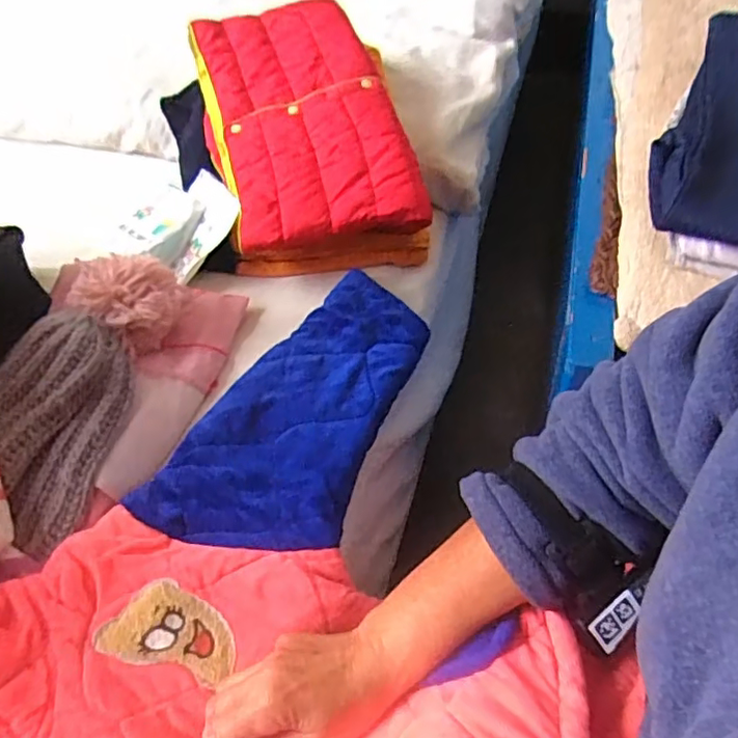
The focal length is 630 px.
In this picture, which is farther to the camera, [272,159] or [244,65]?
[244,65]

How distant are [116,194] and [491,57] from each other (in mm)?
588

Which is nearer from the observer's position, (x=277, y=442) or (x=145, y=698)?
(x=145, y=698)

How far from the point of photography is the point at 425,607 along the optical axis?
0.41m

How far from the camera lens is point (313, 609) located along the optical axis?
1.536 feet

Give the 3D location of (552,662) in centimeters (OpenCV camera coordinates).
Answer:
(11.8, 18.8, 39.0)

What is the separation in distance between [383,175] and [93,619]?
1.600 ft

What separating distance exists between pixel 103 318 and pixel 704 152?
1.958ft

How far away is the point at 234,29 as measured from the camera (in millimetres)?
793

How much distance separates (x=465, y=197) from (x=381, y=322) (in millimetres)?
245

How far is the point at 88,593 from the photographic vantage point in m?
0.47

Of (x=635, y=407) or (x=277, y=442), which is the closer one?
(x=635, y=407)

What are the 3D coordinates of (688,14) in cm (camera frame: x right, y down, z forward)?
(44.2, -48.9, 84.6)

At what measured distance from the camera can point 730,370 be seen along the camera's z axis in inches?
10.86

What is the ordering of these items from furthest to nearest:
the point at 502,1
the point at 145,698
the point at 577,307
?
the point at 502,1 → the point at 577,307 → the point at 145,698

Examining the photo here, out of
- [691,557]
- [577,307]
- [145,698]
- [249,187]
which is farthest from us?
[249,187]

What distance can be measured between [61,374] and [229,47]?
18.61 inches

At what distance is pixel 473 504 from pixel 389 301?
0.994 feet

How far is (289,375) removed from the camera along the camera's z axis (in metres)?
0.58

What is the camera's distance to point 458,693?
38.4 cm

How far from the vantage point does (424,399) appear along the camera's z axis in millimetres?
732

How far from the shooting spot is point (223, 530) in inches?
19.78

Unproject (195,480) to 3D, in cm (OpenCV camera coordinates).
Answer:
(-14.0, 9.1, 52.1)
